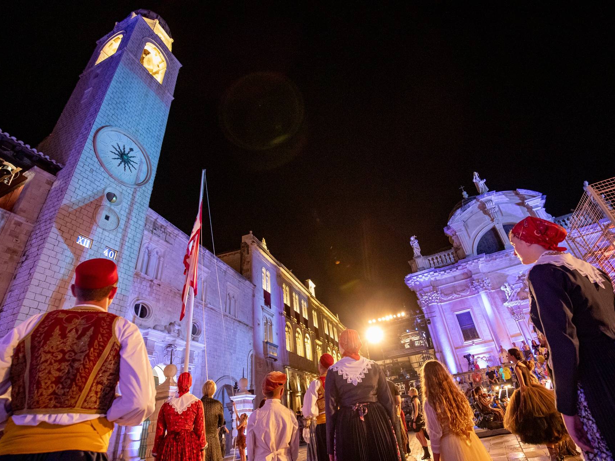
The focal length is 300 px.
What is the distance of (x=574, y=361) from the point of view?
5.09 ft

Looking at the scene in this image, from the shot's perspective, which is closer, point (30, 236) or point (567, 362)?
point (567, 362)

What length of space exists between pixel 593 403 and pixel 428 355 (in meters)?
25.9

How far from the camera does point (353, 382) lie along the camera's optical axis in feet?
10.1

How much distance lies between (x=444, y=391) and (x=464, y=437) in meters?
0.44

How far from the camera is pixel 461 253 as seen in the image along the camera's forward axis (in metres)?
20.8

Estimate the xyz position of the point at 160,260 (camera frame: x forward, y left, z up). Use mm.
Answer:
(13518, 6520, -1363)

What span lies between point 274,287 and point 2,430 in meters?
22.1

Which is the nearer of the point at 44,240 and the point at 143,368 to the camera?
the point at 143,368

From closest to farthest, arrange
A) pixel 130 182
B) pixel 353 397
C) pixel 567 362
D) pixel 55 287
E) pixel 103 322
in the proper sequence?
pixel 567 362 < pixel 103 322 < pixel 353 397 < pixel 55 287 < pixel 130 182

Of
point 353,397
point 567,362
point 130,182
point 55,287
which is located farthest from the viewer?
point 130,182

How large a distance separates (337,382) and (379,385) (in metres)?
0.46

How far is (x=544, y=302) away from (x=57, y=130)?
655 inches

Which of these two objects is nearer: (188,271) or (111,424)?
(111,424)

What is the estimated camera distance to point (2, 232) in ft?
28.2

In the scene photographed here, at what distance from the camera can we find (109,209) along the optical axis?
417 inches

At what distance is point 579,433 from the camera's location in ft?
5.21

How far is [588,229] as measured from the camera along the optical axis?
8.32 m

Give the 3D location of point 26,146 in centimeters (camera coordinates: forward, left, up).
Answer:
(905, 822, 246)

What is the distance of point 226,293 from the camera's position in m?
17.1

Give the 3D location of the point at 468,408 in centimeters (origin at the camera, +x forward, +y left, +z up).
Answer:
(313, -175, -193)

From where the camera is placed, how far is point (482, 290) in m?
18.5

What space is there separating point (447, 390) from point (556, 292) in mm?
2021
